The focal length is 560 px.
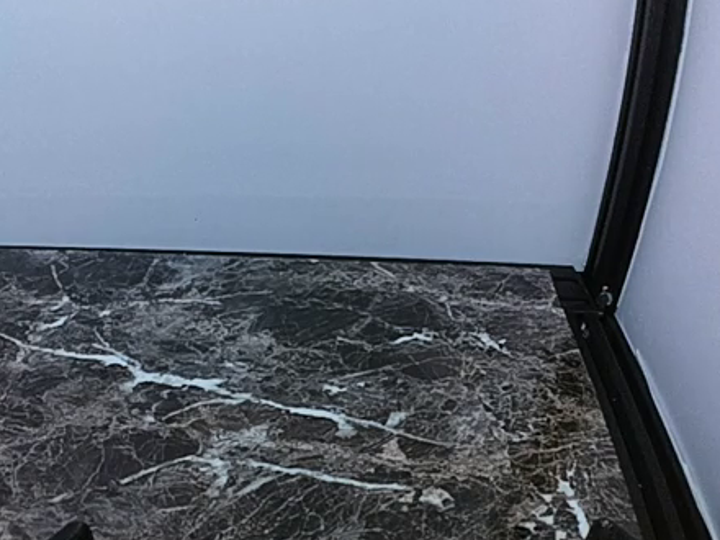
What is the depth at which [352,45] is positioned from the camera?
38.6cm

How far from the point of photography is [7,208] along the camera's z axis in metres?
0.46

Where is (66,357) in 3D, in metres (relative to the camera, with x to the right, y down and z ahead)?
(-0.193, 0.058, 0.331)

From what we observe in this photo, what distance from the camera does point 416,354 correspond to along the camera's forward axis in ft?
1.14

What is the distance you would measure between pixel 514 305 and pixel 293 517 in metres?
0.23

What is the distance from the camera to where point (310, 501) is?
0.834ft

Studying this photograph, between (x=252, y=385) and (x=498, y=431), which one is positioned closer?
(x=498, y=431)

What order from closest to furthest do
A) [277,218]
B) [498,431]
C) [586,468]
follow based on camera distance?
[586,468], [498,431], [277,218]

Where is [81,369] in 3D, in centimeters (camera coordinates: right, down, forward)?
(-17.7, 6.3, 32.3)

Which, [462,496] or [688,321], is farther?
[688,321]

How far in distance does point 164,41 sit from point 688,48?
1.289 ft

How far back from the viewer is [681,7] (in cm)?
33.3

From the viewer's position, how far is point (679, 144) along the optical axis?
0.37m

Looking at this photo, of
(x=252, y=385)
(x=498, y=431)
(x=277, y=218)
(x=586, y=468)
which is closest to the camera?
(x=586, y=468)

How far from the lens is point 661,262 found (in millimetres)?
390

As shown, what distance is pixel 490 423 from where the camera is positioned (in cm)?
30.0

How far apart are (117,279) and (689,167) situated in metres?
0.44

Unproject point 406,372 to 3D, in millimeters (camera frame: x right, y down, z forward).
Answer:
(28, 62, 336)

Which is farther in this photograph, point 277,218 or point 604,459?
point 277,218

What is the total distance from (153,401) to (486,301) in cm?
23.9

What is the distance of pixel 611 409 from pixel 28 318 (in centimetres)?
40.5

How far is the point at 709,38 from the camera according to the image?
316 mm

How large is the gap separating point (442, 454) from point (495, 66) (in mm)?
275
